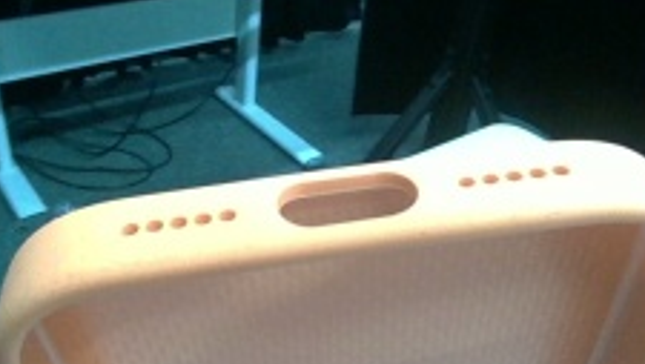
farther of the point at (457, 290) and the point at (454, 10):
the point at (454, 10)
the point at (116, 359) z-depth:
0.07 m
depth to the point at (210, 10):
1.73 m
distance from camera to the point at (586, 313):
0.08 m
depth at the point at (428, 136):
1.70 m
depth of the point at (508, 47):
1.50 m
